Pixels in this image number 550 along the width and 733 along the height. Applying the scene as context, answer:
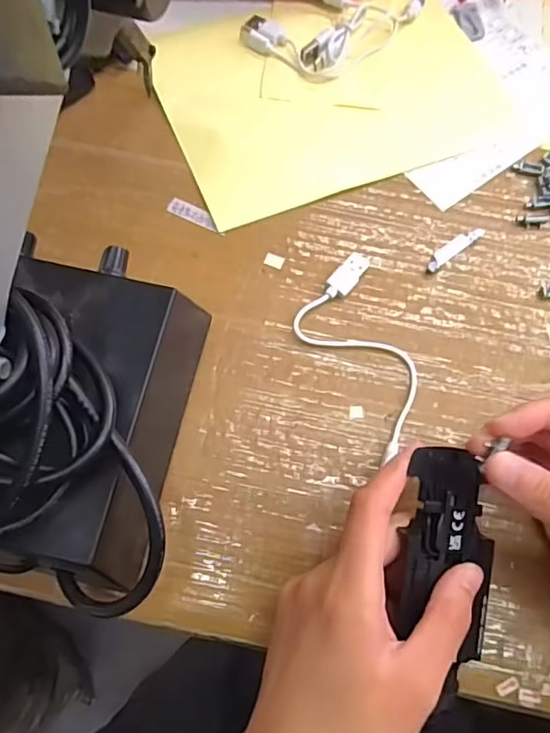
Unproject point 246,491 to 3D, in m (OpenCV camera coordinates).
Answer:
(-0.014, 0.061, 0.276)

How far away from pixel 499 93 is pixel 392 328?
194 millimetres

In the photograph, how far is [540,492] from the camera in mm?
221

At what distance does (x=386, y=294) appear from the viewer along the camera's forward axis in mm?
320

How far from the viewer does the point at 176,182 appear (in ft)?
1.133

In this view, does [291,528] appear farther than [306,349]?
No

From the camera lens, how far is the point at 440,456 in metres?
0.243

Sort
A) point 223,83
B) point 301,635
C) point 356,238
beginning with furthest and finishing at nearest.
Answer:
point 223,83 > point 356,238 > point 301,635

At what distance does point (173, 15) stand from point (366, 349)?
0.274 meters

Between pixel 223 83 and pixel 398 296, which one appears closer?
pixel 398 296

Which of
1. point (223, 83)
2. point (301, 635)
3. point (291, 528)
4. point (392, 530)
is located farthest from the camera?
point (223, 83)

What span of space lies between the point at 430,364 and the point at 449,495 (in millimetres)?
87

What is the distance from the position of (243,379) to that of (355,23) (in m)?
0.264

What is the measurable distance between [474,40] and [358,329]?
24.2cm

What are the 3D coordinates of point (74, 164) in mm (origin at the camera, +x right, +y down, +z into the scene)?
(-122, -123, 348)

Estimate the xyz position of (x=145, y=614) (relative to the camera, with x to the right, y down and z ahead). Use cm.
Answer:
(-5.8, 11.1, 25.4)

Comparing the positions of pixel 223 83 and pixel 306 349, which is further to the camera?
pixel 223 83

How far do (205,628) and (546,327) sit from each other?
239 mm

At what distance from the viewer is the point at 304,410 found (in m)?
0.292

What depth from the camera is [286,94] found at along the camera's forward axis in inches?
14.59

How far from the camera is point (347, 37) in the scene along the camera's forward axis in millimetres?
379

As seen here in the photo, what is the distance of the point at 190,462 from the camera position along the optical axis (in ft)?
0.919

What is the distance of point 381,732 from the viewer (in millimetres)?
200
